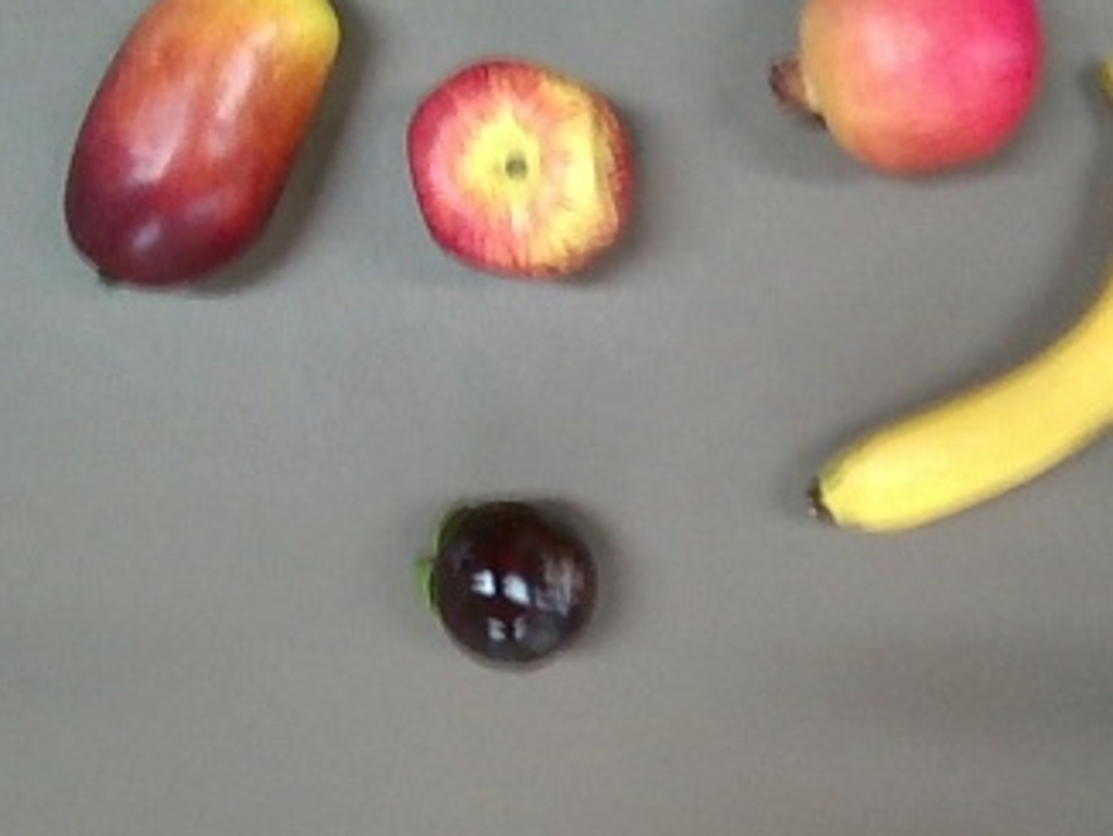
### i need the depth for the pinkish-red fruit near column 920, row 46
Looks like 40.2 cm.

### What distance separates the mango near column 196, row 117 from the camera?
The mango near column 196, row 117 sits about 42.9 cm away.

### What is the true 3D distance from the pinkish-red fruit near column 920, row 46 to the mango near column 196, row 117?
That's roughly 23.4 cm.

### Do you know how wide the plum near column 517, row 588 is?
5.9 cm

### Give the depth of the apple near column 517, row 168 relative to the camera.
Approximately 42.1 cm.

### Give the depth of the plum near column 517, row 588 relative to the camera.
Depth: 46.2 cm.

